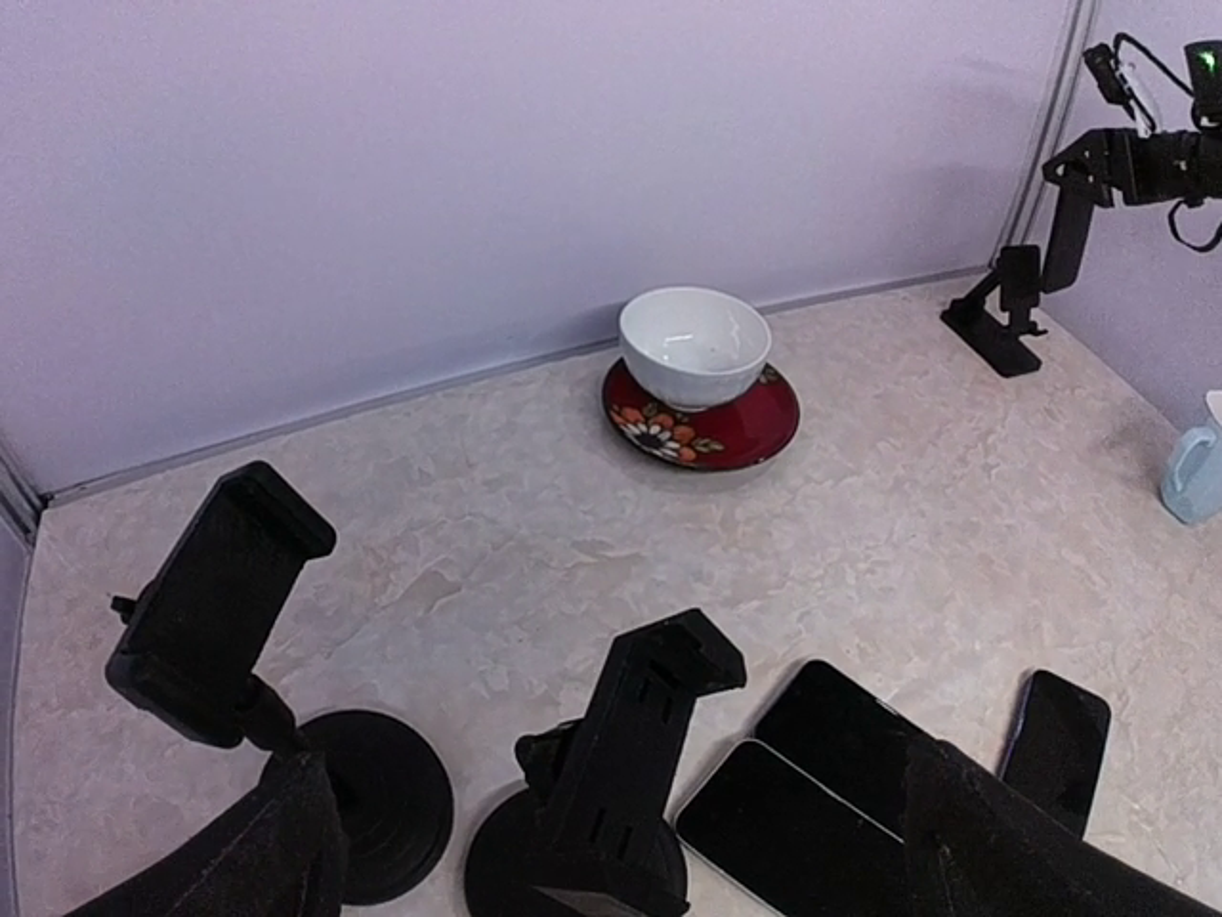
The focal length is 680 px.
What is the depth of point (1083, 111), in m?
0.627
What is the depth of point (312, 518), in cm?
18.0
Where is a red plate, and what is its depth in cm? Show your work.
Location: (739, 434)
Edge pixels: (608, 413), (799, 420)
Apparent size = √((799 − 608)² + (420 − 413)²) = 191 px
Actual size ≈ 15.1 cm
Depth = focal length × actual size ÷ apparent size = 680 × 15.1 ÷ 191 = 53.8 cm
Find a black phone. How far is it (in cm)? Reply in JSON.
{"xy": [1054, 755], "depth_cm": 33.1}
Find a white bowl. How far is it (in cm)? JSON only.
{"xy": [694, 342], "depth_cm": 55.5}
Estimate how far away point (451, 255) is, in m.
0.518
